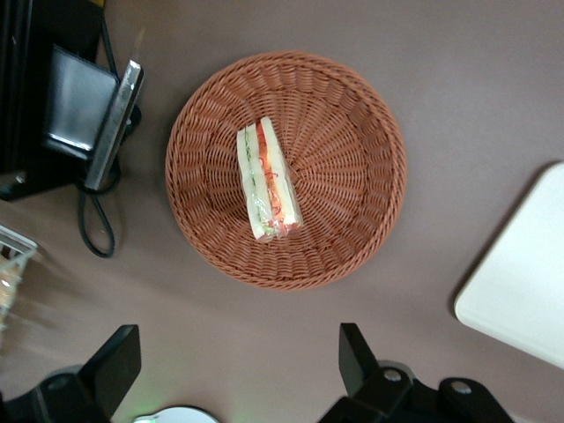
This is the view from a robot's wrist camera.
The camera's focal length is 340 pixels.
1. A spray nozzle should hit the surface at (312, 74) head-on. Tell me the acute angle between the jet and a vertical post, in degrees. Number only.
60
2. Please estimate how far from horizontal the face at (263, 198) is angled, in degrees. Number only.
44
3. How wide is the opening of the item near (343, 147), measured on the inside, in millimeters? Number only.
273
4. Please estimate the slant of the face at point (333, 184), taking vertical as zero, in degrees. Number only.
84
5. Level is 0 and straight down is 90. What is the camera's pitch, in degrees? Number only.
74
